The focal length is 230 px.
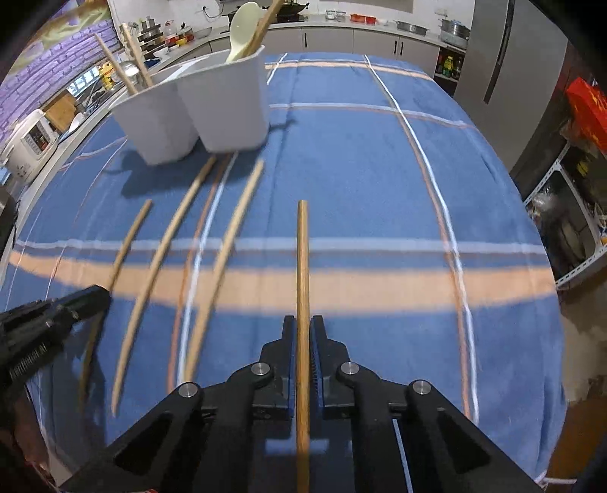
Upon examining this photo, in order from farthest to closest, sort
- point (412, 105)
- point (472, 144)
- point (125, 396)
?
point (412, 105)
point (472, 144)
point (125, 396)

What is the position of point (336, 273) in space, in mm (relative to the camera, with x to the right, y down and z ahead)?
(23, 7, 142)

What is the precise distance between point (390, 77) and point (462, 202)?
0.303 m

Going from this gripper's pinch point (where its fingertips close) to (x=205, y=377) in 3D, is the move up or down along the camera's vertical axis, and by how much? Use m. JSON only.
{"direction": "down", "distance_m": 0.032}

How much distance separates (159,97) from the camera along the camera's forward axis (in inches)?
5.14

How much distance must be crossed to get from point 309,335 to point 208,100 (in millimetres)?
189

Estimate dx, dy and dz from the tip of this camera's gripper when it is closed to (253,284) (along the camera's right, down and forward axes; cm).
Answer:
(-3.0, -2.3, 1.3)

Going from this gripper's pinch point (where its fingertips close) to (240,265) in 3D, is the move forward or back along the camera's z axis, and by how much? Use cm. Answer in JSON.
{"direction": "forward", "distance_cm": 1.9}

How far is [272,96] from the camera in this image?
258 mm

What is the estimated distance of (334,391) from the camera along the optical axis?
0.230ft

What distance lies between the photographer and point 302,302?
13.2cm

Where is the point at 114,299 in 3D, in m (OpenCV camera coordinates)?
(-0.150, 0.030, 0.142)

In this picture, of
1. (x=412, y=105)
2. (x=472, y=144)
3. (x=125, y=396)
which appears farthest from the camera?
(x=412, y=105)

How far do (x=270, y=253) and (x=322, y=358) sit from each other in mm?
83

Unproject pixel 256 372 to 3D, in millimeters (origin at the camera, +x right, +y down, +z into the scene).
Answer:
(-16, 39, 76)

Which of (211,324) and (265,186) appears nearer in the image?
(211,324)

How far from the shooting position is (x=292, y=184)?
0.580 ft

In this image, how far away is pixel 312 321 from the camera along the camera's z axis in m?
0.117

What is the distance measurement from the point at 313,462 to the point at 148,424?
3.73 inches

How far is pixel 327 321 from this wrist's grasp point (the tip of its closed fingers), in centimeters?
1.5

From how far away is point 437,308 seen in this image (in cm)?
12.7

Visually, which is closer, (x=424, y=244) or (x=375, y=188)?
(x=424, y=244)

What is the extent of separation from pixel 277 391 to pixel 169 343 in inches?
3.74

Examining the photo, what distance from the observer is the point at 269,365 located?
7.9 cm

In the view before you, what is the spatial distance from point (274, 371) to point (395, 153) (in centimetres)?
20.8

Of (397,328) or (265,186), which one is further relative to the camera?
(265,186)

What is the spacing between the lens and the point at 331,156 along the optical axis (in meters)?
0.190
